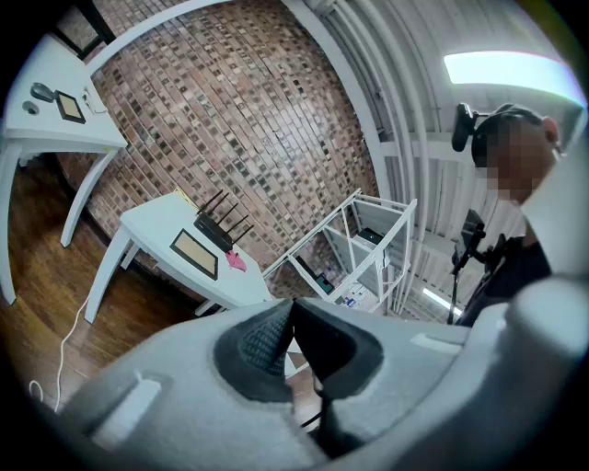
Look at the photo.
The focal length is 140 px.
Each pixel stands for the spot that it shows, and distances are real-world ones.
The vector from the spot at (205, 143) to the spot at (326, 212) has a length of 114 centimetres.
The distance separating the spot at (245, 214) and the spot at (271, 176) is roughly 35 centimetres.
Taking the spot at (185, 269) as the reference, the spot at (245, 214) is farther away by 64 centimetres.
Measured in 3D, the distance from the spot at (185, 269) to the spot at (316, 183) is 112 centimetres.
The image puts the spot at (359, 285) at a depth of 167 centimetres.
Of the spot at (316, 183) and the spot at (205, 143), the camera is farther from the spot at (316, 183).
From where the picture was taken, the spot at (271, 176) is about 99 centimetres away.
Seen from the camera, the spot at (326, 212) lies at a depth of 135 centimetres.
